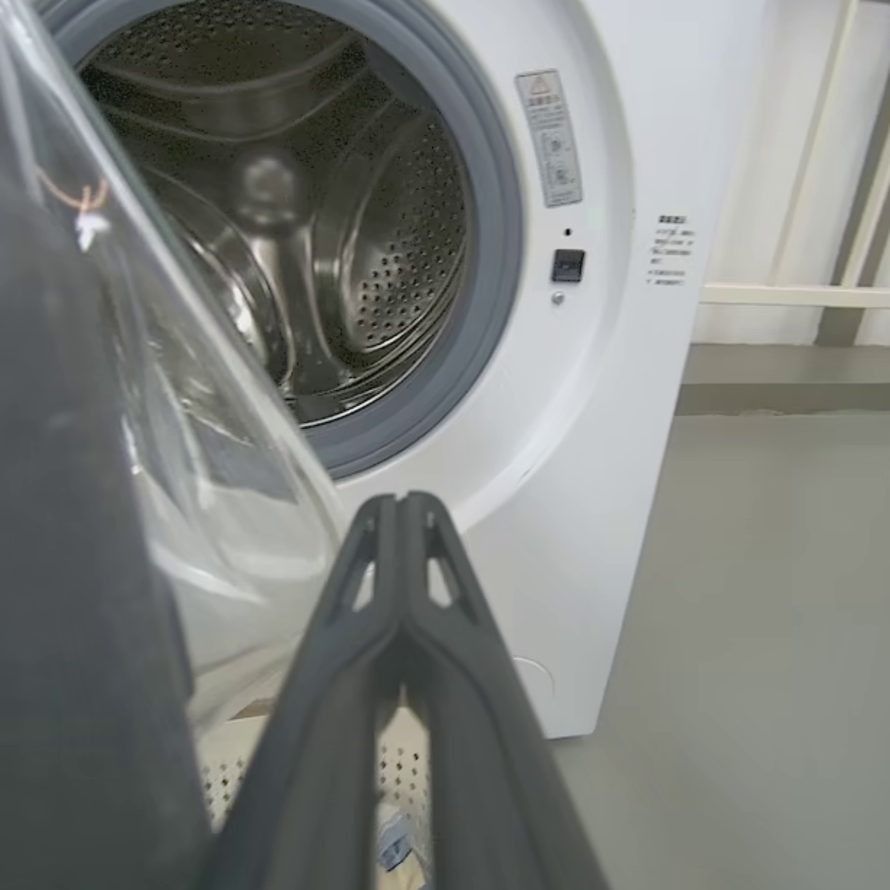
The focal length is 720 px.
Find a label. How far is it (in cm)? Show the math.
Location: (539, 87)
Opposite edges: (536, 72), (567, 203)
Apparent size = sqrt((567 - 536)^2 + (203 - 72)^2) = 135 px
Actual size: about 8.0 cm
Distance = focal length * actual size / apparent size = 720 * 8.0 / 135 = 42.7 cm
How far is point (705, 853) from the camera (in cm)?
57.2
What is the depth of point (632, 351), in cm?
48.3
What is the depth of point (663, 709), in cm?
70.6
